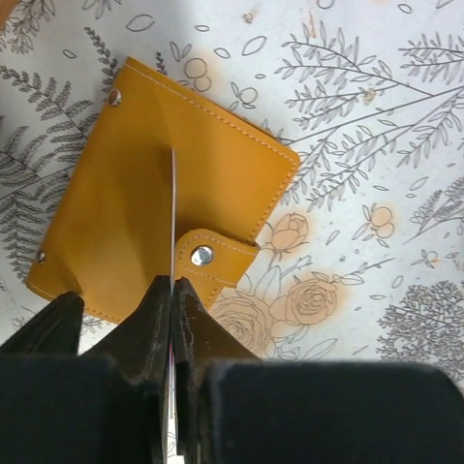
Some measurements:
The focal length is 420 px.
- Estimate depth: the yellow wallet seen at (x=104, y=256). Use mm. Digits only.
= 175
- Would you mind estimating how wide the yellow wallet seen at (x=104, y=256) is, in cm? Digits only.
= 8.2
